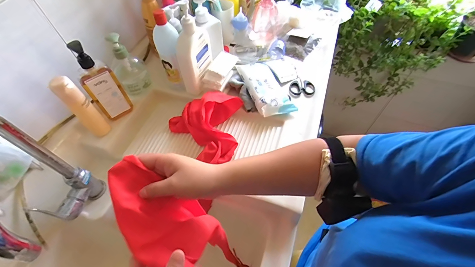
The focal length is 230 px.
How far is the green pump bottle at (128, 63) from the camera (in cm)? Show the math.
Opposite edges: (108, 33), (144, 93)
True size: about 17.4 cm
Size in pixels = sqrt((144 - 108)^2 + (93 - 33)^2) = 70 px
Depth = focal length * true size / size in pixels = 230 * 17.4 / 70 = 57.2 cm
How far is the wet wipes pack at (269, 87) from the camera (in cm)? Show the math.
Opposite edges: (245, 64), (281, 114)
True size: about 16.3 cm
Size in pixels = sqrt((281 - 245)^2 + (114 - 64)^2) = 62 px
Depth = focal length * true size / size in pixels = 230 * 16.3 / 62 = 60.5 cm
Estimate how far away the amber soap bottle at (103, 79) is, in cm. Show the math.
Opposite edges: (70, 41), (123, 115)
True size: about 20.8 cm
Size in pixels = sqrt((123 - 70)^2 + (115 - 41)^2) = 91 px
Depth = focal length * true size / size in pixels = 230 * 20.8 / 91 = 52.6 cm
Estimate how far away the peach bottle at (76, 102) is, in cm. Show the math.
Opposite edges: (53, 77), (106, 134)
True size: about 17.2 cm
Size in pixels = sqrt((106 - 53)^2 + (134 - 77)^2) = 78 px
Depth = focal length * true size / size in pixels = 230 * 17.2 / 78 = 50.7 cm
